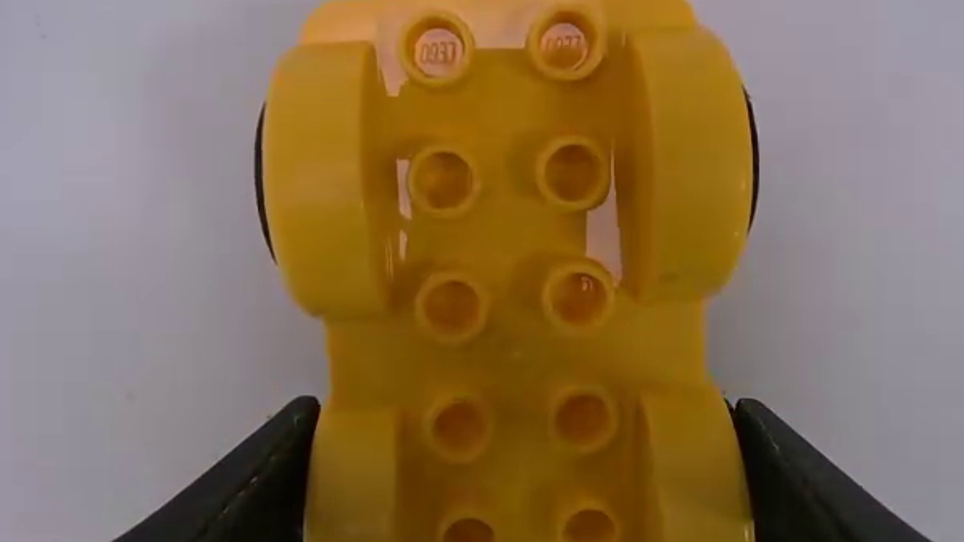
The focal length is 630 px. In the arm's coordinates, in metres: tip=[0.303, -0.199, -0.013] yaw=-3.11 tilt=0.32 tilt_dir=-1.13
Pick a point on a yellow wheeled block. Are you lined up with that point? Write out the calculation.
Yellow wheeled block: at (524, 434)
Going straight down, the gripper lands at: (518, 436)
Error right in the image ≈ 0.002 m
Error up in the image ≈ 0.008 m
Image right, in the arm's axes = (cos(yaw), sin(yaw)) = (cos(-3.11), sin(-3.11)) = (-1.000, -0.032)
Image up, in the arm's axes = (-sin(yaw), cos(yaw)) = (0.032, -1.000)
Move = error right × image right + error up × image up = 0.002 × (-1.000, -0.032) + 0.008 × (0.032, -1.000) = (-0.002, -0.008) m
New position = tip + move = (0.303, -0.199) + (-0.002, -0.008) = (0.301, -0.207) m
Distance to move = √((-0.002)² + (-0.008)²) = 0.008 m
Lined up (within 0.02 m)? 0.008 < 0.02, so yes
